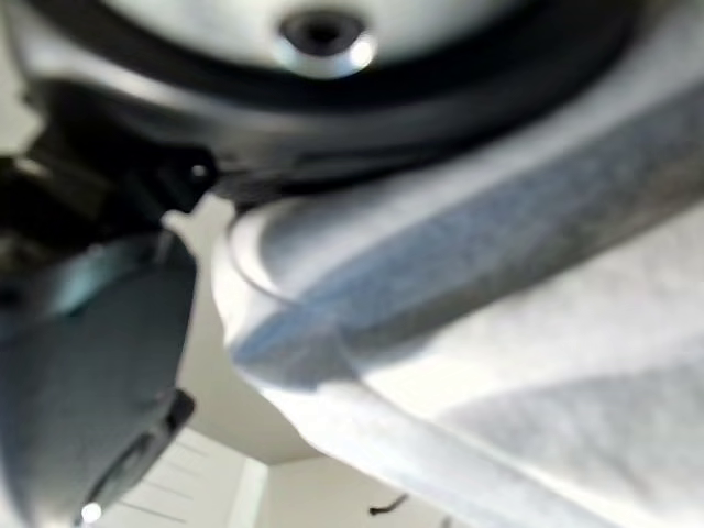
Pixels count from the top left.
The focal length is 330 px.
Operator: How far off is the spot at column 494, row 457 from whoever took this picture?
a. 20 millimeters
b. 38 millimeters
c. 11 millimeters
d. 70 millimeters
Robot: d. 70 millimeters
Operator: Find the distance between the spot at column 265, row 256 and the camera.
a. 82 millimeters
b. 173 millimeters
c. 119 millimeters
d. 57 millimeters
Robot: a. 82 millimeters
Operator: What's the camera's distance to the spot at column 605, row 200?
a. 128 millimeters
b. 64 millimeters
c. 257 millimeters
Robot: b. 64 millimeters
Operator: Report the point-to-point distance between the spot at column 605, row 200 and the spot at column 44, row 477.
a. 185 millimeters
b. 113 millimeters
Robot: b. 113 millimeters
